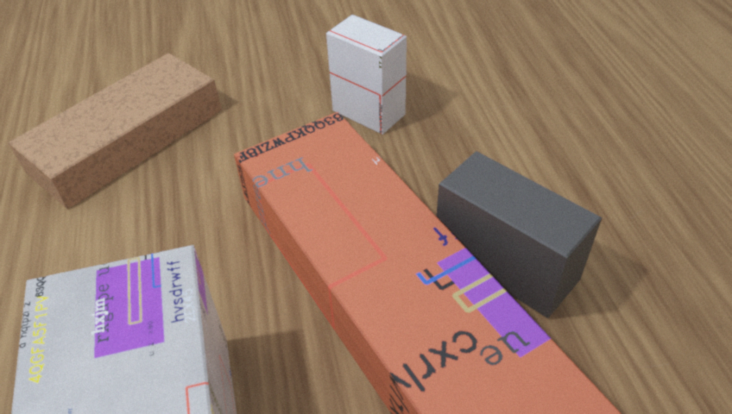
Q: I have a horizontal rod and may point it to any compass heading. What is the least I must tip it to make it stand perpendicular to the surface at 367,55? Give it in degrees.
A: 1
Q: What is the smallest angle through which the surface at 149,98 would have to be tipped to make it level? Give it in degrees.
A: 0
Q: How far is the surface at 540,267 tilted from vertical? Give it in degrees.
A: 0
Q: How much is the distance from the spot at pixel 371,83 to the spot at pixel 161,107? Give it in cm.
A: 11.3
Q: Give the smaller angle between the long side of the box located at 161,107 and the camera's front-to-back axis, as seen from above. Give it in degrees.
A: 43
